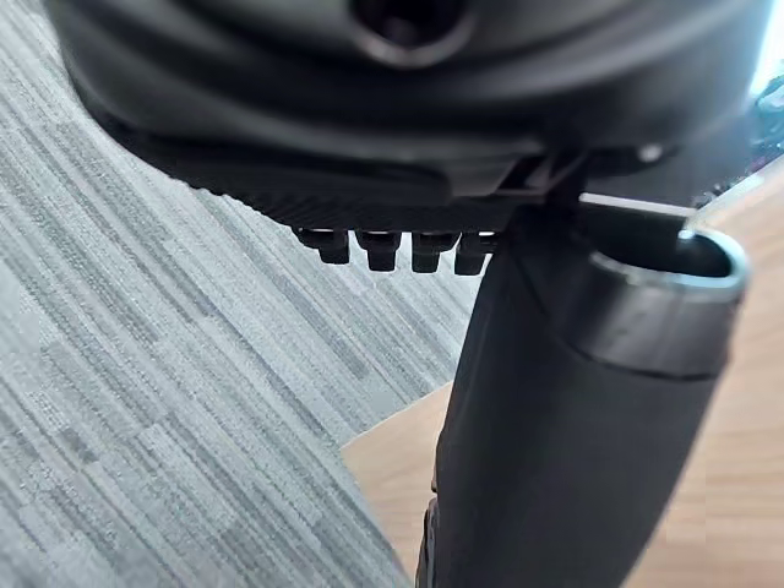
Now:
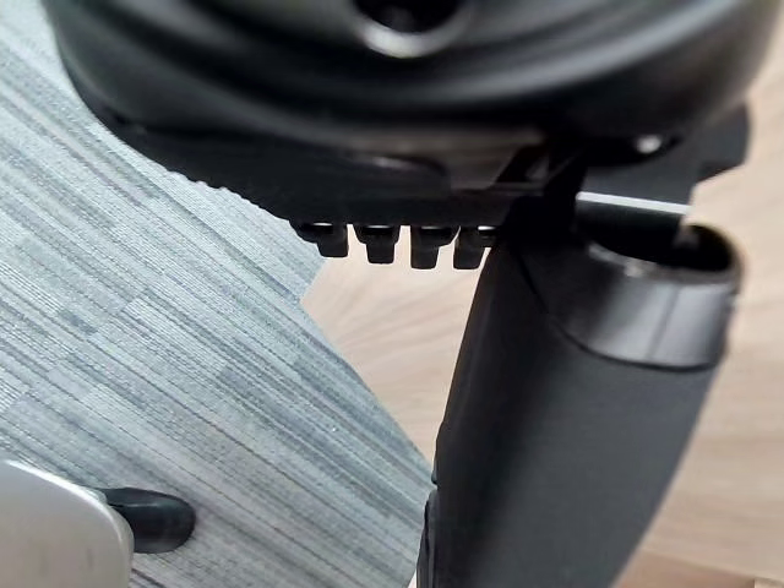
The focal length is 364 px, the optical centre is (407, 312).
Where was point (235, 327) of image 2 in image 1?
[257, 474]
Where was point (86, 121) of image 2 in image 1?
[162, 234]
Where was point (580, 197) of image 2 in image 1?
moved
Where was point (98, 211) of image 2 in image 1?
[146, 322]
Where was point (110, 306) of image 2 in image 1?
[124, 434]
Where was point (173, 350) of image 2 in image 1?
[178, 499]
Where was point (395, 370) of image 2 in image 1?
hidden
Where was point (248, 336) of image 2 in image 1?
[268, 486]
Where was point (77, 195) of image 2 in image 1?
[130, 303]
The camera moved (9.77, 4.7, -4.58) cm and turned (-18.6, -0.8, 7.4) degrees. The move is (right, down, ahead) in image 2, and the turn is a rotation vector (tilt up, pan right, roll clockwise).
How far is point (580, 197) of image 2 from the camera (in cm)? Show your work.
Same point in image 1: it moved, so can't triangulate
Estimated depth ≈ 4.8 cm
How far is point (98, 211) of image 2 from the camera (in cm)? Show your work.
Same point in image 1: (146, 322)
Lens distortion: small
Corrected for the turn = (146, 322) rotated by (18.6, 0.8, -7.4) degrees = (142, 236)
Disparity in x = 142 - 98 = 44 px
Pixels from centre = 142 - 407 = -265 px
Depth = (focal length × move right - pixels from centre × move ahead) / disparity = (364 × 9.77 - (-265) × (-4.58)) / 44 = (3556.28 - 1213.7) / 44 = 2342.58 / 44 = 53.2 cm
